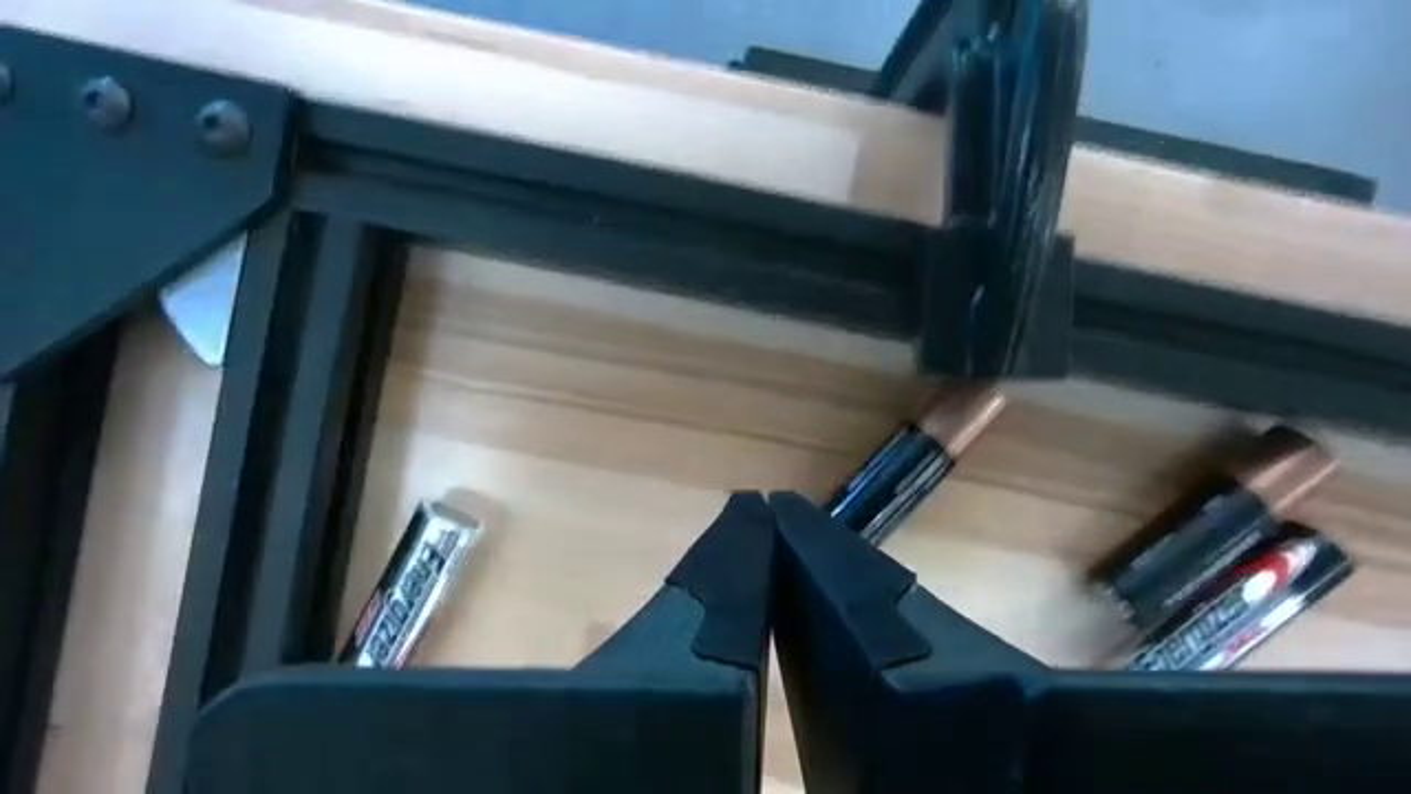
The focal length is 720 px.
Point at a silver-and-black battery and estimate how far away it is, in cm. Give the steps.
Position in the image: (444, 532)
Endpoints: (383, 576), (439, 606)
Apparent size = √((439 - 383)² + (606 - 576)²) = 64 px
Physical size ≈ 1.3 cm
Depth = focal length × physical size / apparent size = 720 × 1.3 / 64 = 14.6 cm
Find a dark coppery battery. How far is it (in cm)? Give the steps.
Position in the image: (1154, 574)
Endpoints: (1118, 603), (1315, 444)
Apparent size = √((1315 - 1118)² + (603 - 444)²) = 253 px
Physical size ≈ 5.2 cm
Depth = focal length × physical size / apparent size = 720 × 5.2 / 253 = 14.8 cm
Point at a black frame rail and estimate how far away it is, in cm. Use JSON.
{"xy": [164, 157], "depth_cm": 12.4}
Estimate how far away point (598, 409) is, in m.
0.149
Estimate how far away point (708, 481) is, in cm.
14.9
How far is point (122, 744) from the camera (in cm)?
14.7
